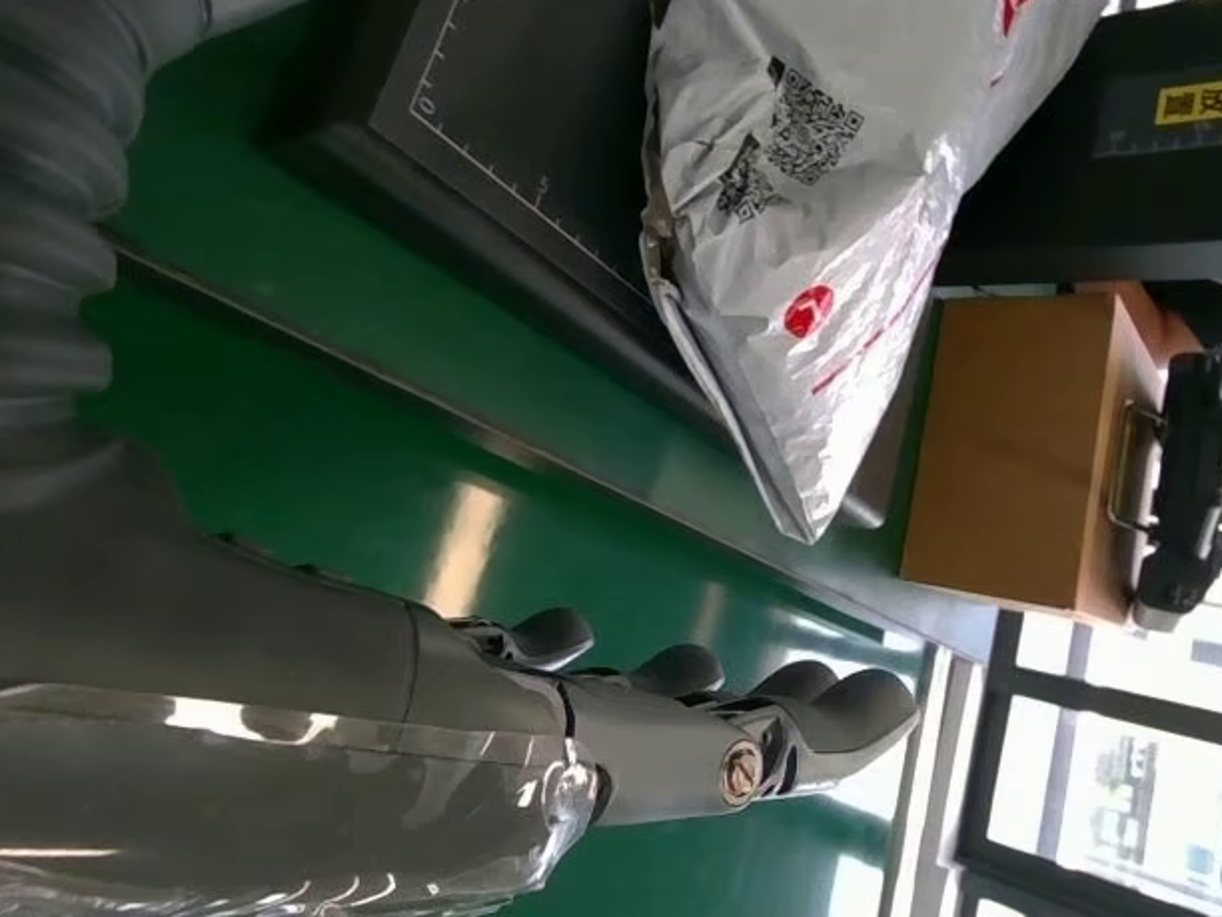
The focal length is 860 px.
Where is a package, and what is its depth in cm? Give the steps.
Pixel: (849, 72)
Edge pixels: (647, 85), (943, 243)
Apparent size = sqrt((943 - 647)^2 + (243 - 85)^2) = 336 px
Actual size ≈ 12.2 cm
Depth = focal length * actual size / apparent size = 860 * 12.2 / 336 = 31.2 cm
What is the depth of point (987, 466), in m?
0.583
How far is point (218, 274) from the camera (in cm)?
22.7
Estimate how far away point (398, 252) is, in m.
0.268
